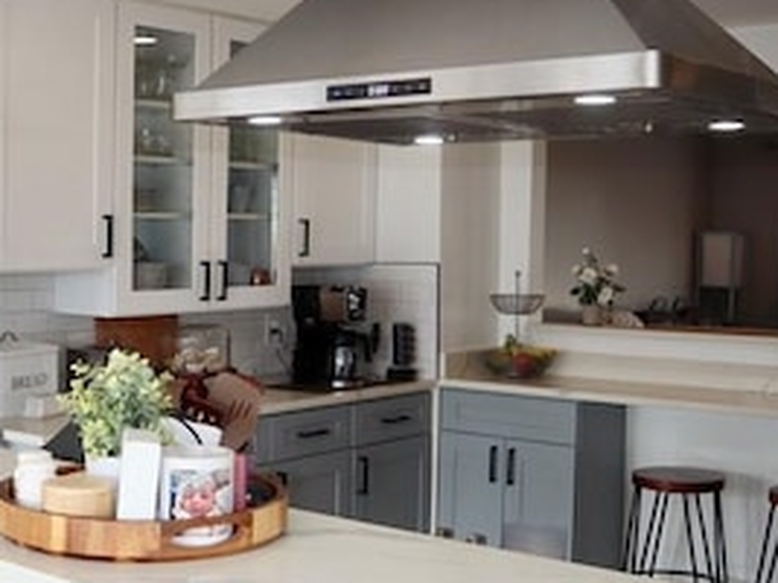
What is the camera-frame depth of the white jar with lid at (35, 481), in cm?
196.9
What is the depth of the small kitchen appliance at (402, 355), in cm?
505.9
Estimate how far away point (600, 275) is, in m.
5.238
